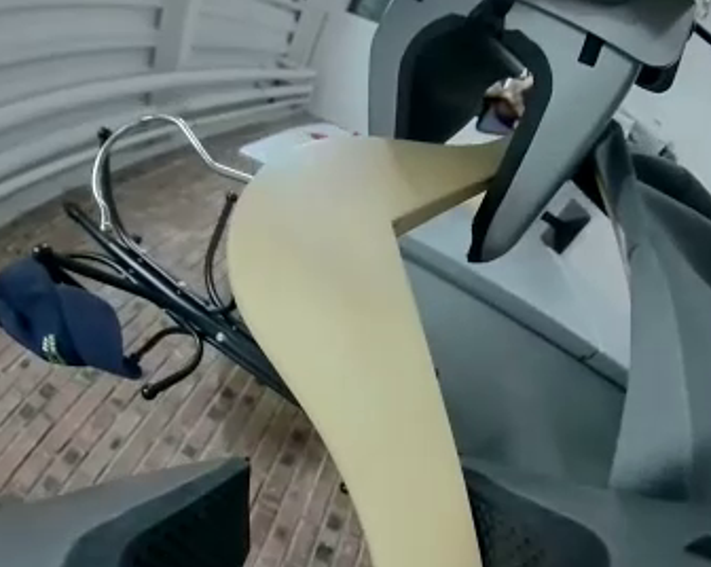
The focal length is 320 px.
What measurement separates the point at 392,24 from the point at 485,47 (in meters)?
0.047

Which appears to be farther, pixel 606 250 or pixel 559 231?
pixel 559 231

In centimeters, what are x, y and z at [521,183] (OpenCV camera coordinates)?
(6.8, -4.2, 12.3)

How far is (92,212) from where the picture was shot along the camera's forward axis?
107.0 cm

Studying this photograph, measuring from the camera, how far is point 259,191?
0.103m

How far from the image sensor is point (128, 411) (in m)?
0.660

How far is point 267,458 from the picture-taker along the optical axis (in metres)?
0.740

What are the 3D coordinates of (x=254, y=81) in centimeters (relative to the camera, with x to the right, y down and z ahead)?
(-71.0, -148.0, 206.6)

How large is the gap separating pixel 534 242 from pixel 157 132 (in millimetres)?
1764

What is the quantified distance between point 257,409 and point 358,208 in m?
0.858

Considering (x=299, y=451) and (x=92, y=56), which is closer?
(x=299, y=451)

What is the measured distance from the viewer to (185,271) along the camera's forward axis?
1.067 meters

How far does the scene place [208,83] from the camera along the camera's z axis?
62.69 inches

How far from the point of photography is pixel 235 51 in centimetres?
214.1

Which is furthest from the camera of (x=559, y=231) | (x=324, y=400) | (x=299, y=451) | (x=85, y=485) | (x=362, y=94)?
(x=362, y=94)

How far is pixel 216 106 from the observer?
5.923ft

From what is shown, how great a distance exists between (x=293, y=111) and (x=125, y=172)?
1.999m
